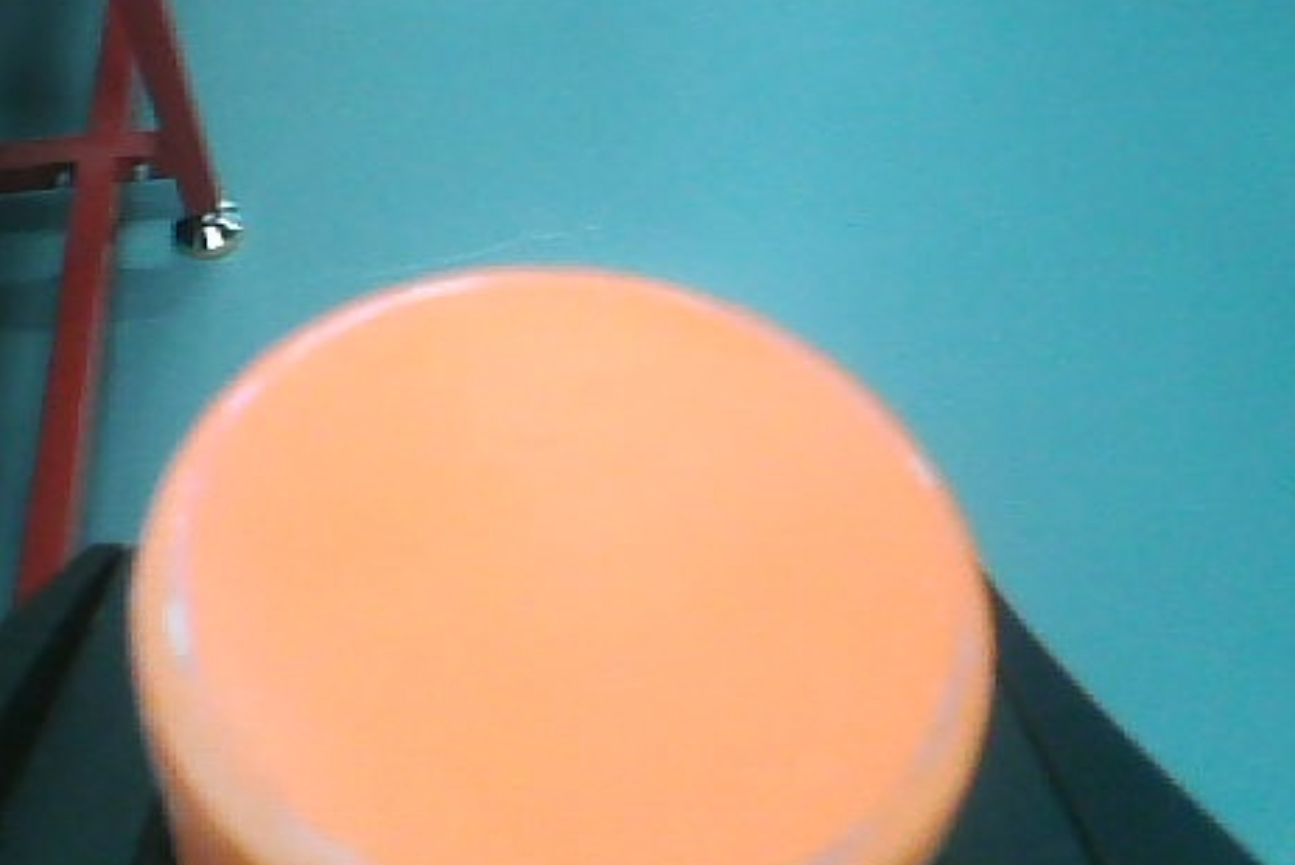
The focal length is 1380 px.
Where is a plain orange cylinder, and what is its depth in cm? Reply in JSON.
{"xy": [563, 580], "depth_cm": 8.5}
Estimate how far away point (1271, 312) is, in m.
1.36
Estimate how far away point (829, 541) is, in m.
0.09
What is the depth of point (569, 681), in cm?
8.0
